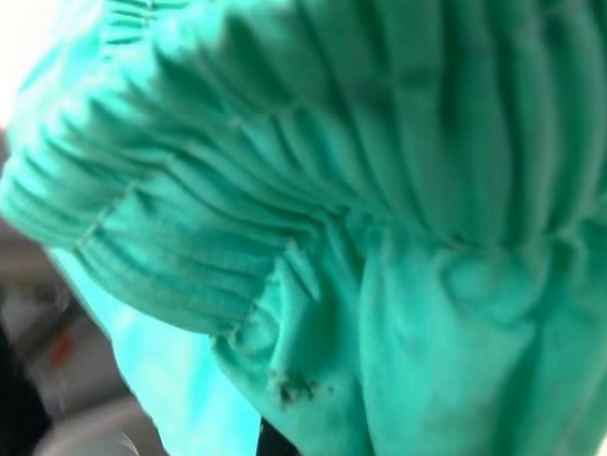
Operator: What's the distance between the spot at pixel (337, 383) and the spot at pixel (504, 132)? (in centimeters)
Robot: 4.7cm
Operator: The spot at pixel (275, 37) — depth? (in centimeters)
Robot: 6.2cm
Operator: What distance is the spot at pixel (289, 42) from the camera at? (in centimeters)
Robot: 6.2cm
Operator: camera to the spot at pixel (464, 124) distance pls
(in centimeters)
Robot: 6.5cm
